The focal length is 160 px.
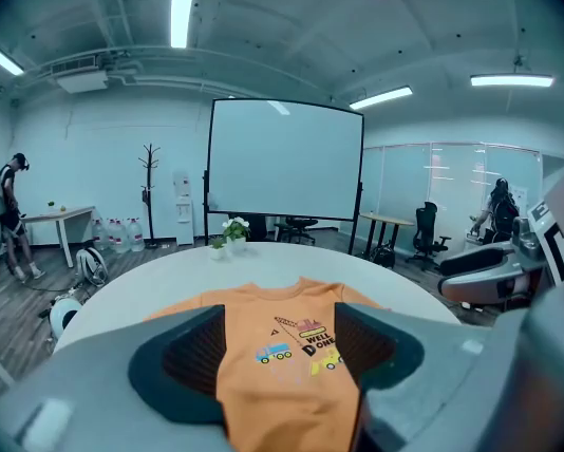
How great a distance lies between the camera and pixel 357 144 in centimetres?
112.7

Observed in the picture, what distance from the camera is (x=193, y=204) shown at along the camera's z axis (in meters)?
2.62

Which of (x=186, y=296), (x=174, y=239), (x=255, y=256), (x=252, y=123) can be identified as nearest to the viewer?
(x=186, y=296)

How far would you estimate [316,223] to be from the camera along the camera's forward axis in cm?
325.8

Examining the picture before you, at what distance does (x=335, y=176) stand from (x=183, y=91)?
3.17m

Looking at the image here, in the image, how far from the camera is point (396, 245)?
3.12m

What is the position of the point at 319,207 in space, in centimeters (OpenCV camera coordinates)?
(29.3, -14.5, 122.8)

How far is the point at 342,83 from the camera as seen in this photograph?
2843 mm

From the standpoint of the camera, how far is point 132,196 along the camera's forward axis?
2.05 meters

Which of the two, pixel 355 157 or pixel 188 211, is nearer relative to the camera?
pixel 355 157

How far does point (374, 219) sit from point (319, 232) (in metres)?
1.93

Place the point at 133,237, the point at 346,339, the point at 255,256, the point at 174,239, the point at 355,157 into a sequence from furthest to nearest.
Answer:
the point at 174,239 > the point at 133,237 > the point at 355,157 > the point at 255,256 > the point at 346,339

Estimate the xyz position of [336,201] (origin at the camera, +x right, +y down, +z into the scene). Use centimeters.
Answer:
(43.1, -19.8, 122.5)

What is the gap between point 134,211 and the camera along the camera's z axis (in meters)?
2.11

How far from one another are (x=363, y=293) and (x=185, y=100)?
3618 mm

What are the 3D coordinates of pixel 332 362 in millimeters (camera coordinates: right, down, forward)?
(83, 225, 208)

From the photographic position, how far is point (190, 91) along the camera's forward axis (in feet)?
7.15

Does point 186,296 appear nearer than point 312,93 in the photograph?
Yes

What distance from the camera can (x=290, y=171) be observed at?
1.15 metres

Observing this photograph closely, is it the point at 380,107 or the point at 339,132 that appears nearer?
the point at 339,132

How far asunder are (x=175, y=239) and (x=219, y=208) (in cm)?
202.9

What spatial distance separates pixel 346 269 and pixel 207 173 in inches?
43.92

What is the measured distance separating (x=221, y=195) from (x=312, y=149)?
2.513 ft
